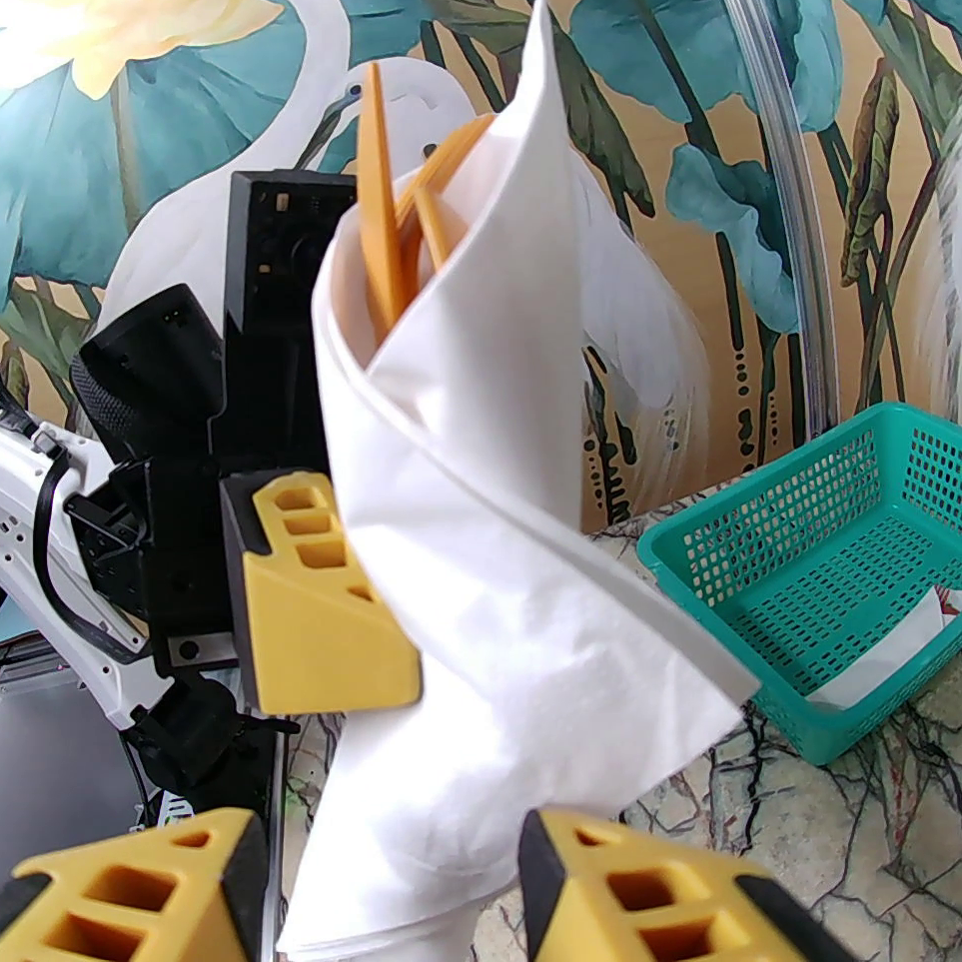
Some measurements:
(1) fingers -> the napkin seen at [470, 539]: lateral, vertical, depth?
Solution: 0.8 cm to the right, 3.1 cm up, 2.2 cm forward
